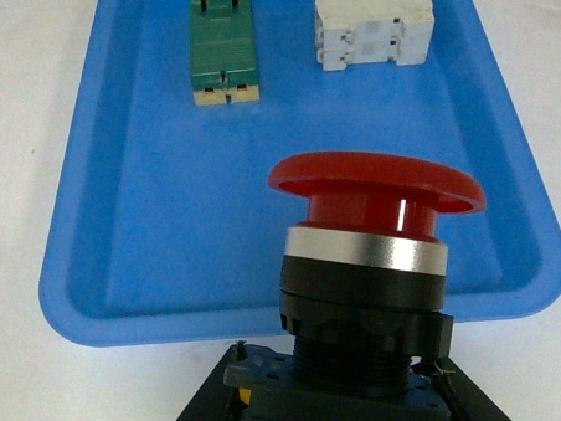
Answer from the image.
I'd like to know which is nearer the camera: the spot at pixel <168, 30> or the spot at pixel <556, 239>.
Answer:
spot at pixel <556, 239>
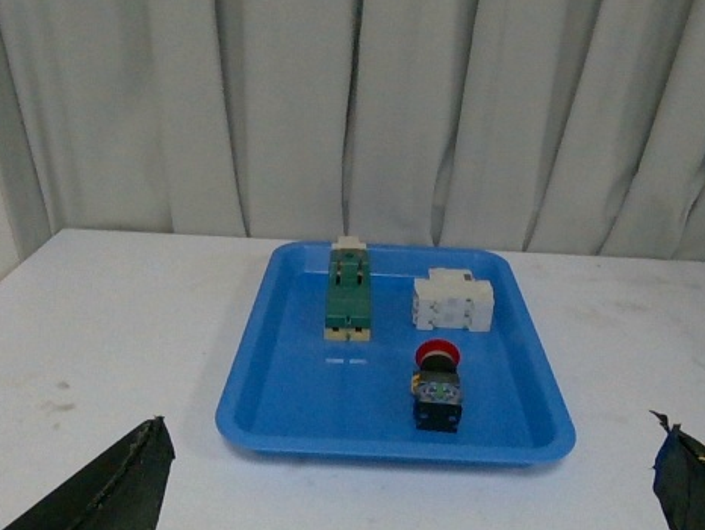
I'd like to know which is nearer the camera: the spot at pixel <394, 377> or the spot at pixel <132, 102>.
Answer:
spot at pixel <394, 377>
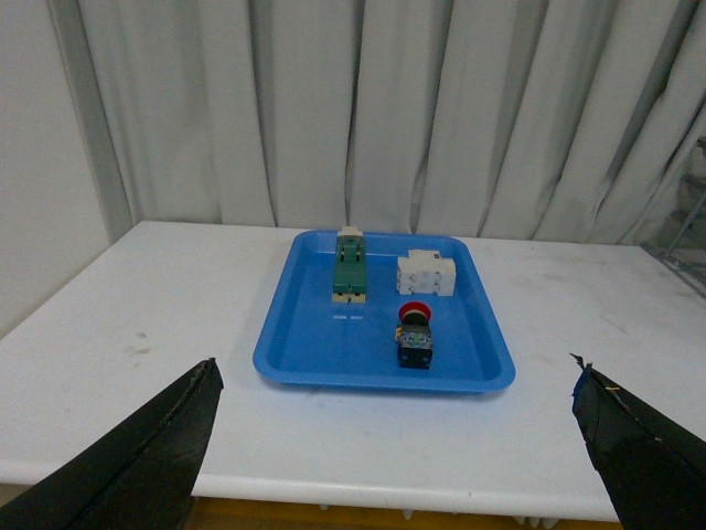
I'd like to know which is nearer the camera: the spot at pixel <412, 498> or the spot at pixel <392, 207>.
Answer:
spot at pixel <412, 498>
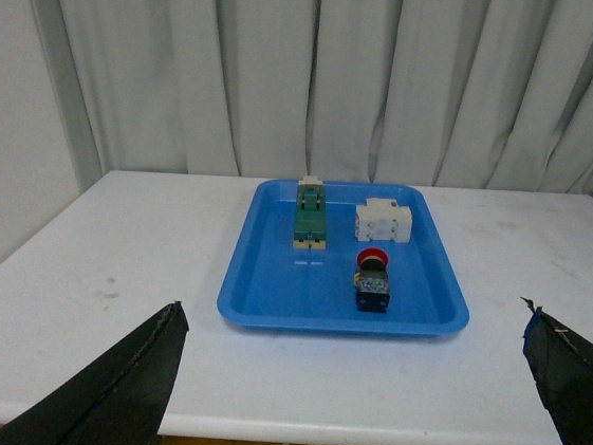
I'd like to know which is nearer the camera: the spot at pixel <310, 246> or the spot at pixel <298, 162>.
Answer:
spot at pixel <310, 246>
